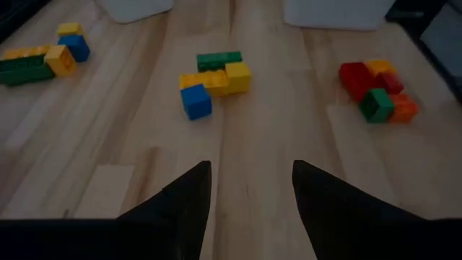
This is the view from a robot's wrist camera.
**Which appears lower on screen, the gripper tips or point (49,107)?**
In the photo, the gripper tips appear lower than point (49,107).

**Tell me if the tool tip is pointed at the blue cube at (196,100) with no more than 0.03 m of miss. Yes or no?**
No

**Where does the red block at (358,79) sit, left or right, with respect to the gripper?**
It's right for the red block at (358,79).

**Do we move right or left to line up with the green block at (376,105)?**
Right, that's it.

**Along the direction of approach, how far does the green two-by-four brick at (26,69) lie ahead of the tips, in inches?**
9.2 in from the fingertips.

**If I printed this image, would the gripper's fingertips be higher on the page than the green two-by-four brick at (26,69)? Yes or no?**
No.

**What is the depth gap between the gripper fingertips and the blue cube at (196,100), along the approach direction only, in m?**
0.180 m forward.

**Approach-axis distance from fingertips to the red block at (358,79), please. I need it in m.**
0.227 m from the fingertips.

